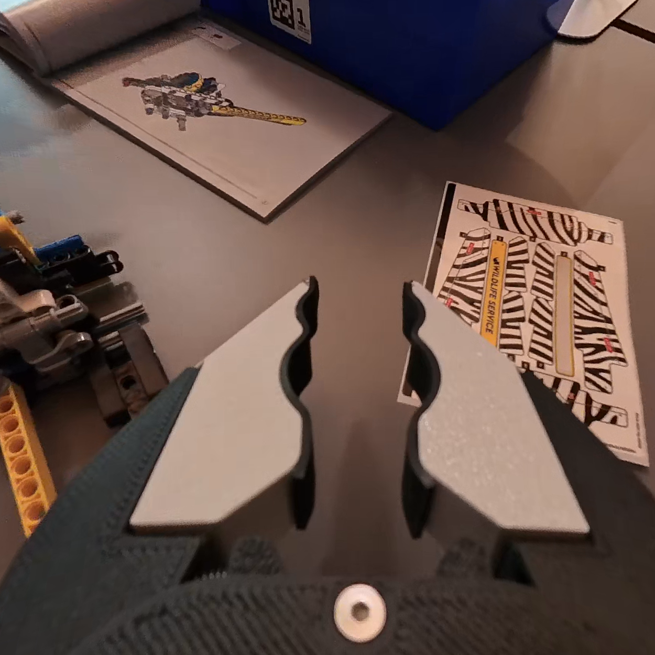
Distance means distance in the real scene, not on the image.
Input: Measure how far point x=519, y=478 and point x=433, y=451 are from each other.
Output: 1.4 centimetres
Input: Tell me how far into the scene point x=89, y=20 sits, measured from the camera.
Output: 29.0 centimetres
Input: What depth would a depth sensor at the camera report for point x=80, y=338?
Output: 16.8 centimetres
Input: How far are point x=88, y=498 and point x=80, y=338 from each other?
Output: 11.4 centimetres
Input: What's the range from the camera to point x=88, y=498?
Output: 7.1 centimetres
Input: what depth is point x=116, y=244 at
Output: 22.2 centimetres
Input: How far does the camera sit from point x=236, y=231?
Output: 22.9 centimetres
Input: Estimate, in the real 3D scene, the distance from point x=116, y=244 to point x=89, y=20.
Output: 18.2 centimetres
